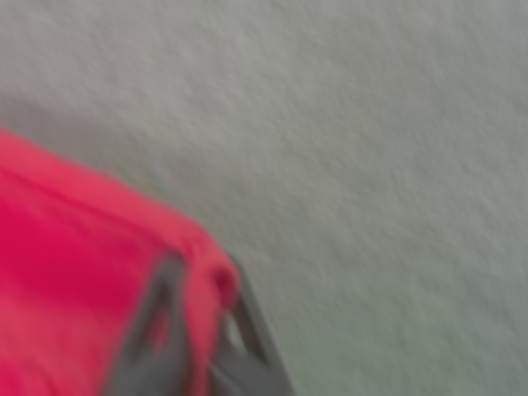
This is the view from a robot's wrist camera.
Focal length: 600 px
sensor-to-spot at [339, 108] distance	7.1 inches.
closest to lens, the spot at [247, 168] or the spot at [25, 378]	The spot at [25, 378].
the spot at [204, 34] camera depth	7.2 inches.
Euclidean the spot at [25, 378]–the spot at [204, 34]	4.3 inches.
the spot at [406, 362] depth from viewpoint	6.4 inches.
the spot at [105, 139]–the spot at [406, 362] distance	4.0 inches.
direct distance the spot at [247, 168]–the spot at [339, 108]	1.3 inches.
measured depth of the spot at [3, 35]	6.8 inches.
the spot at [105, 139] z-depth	6.6 inches.
